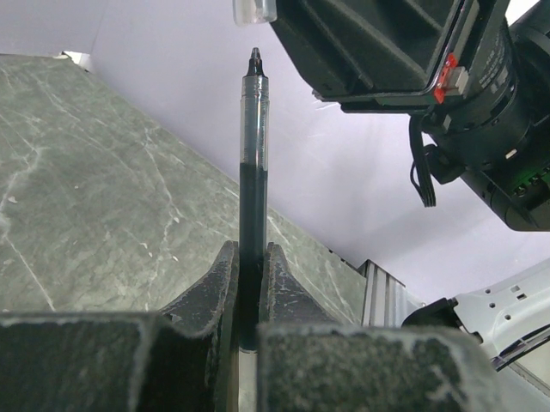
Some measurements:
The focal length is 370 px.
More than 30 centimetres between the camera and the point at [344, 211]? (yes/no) yes
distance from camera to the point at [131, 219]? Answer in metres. 0.475 metres
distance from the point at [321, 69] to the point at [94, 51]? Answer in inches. 29.9 inches
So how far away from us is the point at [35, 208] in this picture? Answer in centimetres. 40.7 centimetres
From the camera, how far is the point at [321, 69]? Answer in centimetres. 15.6 centimetres
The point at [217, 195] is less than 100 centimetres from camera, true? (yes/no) yes
